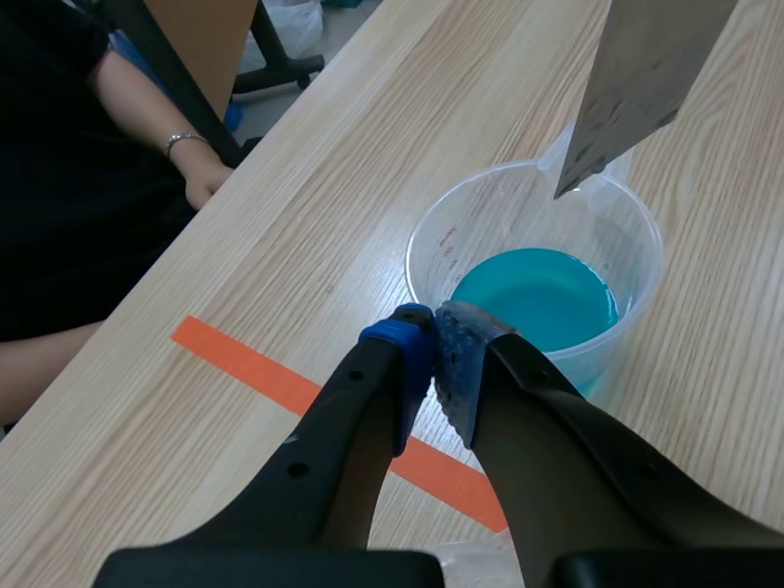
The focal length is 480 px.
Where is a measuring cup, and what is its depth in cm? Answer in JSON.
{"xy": [499, 211], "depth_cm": 22.8}
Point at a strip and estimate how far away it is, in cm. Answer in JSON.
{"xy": [461, 486], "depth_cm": 23.1}
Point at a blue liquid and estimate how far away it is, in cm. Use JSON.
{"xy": [543, 293], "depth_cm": 24.7}
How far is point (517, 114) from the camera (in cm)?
35.3
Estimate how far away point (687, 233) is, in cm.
26.9
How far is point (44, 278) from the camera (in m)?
0.458
